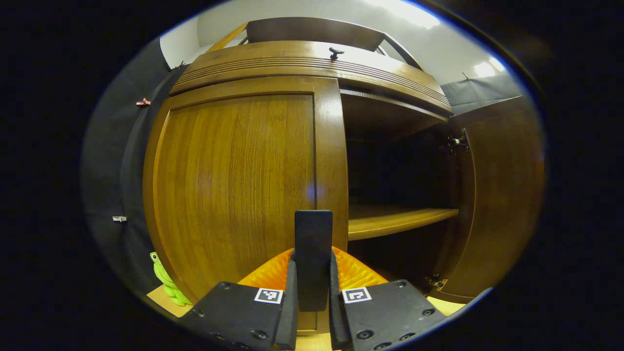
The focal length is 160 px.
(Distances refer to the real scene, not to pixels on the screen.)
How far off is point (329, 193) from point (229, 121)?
143 mm

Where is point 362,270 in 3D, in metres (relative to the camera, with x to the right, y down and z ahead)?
(0.037, 0.075, 0.088)

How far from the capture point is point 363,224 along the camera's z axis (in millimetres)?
217

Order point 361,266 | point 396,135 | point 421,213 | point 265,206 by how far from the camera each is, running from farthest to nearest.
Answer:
1. point 396,135
2. point 421,213
3. point 265,206
4. point 361,266

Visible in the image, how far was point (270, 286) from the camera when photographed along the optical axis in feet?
0.23

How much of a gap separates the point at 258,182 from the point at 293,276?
103 millimetres

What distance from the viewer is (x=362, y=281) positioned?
73mm

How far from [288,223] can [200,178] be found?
112mm

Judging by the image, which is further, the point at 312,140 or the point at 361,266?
the point at 312,140

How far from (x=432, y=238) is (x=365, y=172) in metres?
0.33

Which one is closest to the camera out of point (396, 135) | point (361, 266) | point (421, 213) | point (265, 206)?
point (361, 266)

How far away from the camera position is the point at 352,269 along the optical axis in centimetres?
9.0

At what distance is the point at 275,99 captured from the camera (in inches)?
6.15

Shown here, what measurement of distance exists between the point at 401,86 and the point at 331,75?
12.8 centimetres

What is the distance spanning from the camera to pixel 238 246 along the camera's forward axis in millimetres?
141

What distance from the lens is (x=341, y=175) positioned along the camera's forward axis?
0.16 metres

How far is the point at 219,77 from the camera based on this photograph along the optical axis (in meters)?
0.15

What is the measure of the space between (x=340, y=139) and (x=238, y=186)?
0.396 feet

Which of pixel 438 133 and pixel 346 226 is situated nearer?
pixel 346 226

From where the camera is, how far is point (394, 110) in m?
0.23

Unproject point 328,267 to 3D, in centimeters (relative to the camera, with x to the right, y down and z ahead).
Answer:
(1.4, 8.0, 10.2)

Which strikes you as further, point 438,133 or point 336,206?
point 438,133

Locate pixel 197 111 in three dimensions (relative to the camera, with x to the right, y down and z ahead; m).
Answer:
(-0.145, -0.095, 0.143)
